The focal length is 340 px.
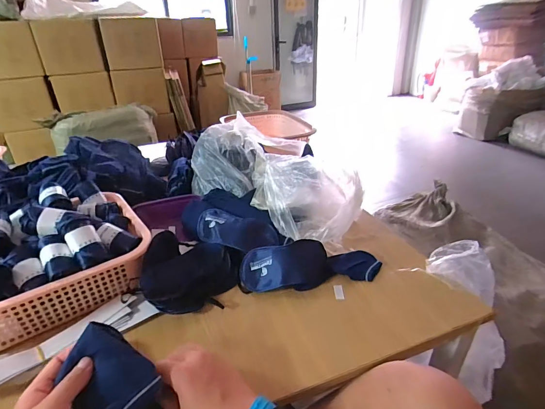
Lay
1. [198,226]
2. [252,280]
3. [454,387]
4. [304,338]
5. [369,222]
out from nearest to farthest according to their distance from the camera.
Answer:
[454,387]
[304,338]
[252,280]
[198,226]
[369,222]

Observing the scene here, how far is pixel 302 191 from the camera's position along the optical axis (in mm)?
674

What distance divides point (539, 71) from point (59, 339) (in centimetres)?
262.9

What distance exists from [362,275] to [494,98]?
92.62 inches

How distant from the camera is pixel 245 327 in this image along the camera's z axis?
556 millimetres

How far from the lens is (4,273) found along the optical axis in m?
0.516

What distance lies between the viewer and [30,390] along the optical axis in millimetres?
363

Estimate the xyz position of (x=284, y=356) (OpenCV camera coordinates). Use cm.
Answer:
(1.8, 22.6, 50.8)

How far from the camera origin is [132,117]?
2579mm

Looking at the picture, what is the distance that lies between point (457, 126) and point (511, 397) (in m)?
2.128

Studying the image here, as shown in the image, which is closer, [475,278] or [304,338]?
[304,338]

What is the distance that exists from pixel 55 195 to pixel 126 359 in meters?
0.390

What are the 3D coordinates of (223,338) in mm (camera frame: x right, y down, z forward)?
(-78, 212, 541)

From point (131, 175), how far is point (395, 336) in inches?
29.39

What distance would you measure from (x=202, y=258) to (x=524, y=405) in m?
0.933

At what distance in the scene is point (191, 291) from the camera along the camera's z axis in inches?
23.30

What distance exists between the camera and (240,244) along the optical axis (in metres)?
0.669

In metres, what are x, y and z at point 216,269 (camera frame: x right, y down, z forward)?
(-0.104, 0.122, 0.641)

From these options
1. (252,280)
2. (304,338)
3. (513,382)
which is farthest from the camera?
(513,382)

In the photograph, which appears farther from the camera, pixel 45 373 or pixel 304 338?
pixel 304 338

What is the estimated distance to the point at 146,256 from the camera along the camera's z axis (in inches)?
23.01

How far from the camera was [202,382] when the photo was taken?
0.396 meters

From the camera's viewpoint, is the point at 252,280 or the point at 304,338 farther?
the point at 252,280
